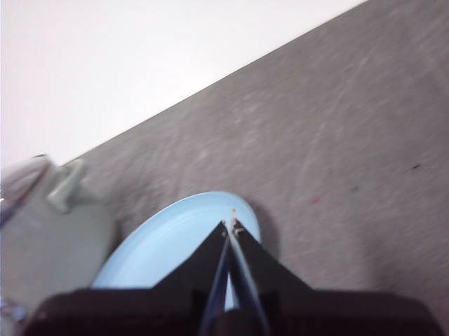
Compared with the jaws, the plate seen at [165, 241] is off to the left.
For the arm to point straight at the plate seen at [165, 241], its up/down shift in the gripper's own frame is 14.1 cm down.
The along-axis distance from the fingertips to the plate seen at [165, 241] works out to 19.5 cm.
